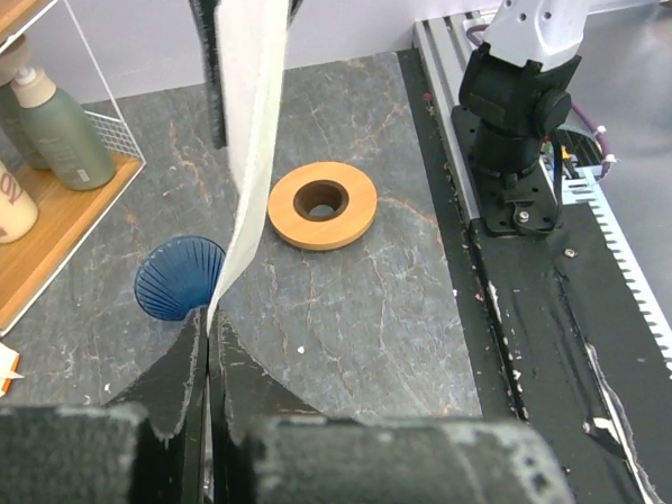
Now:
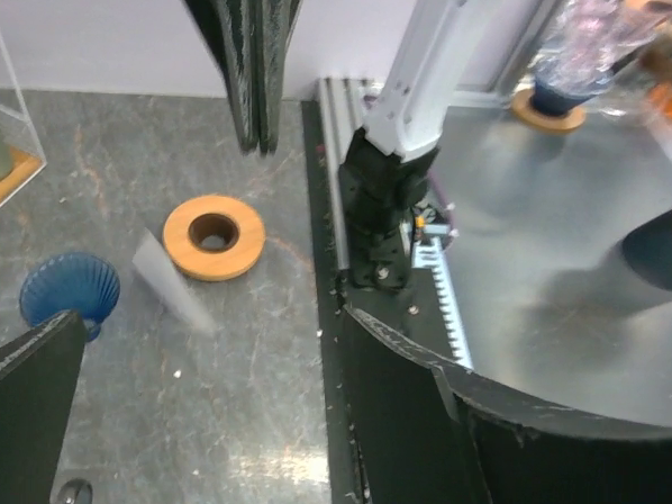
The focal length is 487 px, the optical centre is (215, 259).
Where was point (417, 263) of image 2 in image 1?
[567, 199]
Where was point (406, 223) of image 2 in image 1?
[546, 155]
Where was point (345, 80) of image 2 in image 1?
[446, 18]
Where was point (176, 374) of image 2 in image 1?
[300, 349]
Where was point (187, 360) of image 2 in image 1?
[309, 335]
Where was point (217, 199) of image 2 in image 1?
[319, 167]
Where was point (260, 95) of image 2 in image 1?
moved
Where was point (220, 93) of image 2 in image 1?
[307, 61]
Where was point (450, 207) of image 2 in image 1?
[600, 130]
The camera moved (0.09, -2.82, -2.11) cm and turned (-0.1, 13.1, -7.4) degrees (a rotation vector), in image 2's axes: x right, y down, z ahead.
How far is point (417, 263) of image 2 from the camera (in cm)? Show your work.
Same point in image 1: (567, 199)
Lens distortion: small
With the camera's turn undone = (567, 199) rotated by (0.1, -13.1, 7.4) degrees = (424, 239)
Shift in y = 239 − 263 = -24 px
Pixels from centre = 239 − 259 = -20 px
Depth = (focal length × move down − pixels from centre × move ahead) / shift = (487 × (-2.82) − (-20) × (-2.11)) / (-24) = (-1373.34 − 42.2) / (-24) = -1415.54 / (-24) = 59.0 cm
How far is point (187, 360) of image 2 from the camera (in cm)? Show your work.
Same point in image 1: (309, 335)
Lens distortion: small
With the camera's turn undone = (309, 335) rotated by (0.1, -13.1, 7.4) degrees = (186, 337)
Shift in y = 337 − 360 = -23 px
Pixels from centre = 337 − 259 = 78 px
Depth = (focal length × move down − pixels from centre × move ahead) / shift = (487 × (-2.82) − 78 × (-2.11)) / (-23) = (-1373.34 − (-164.58)) / (-23) = -1208.76 / (-23) = 52.6 cm
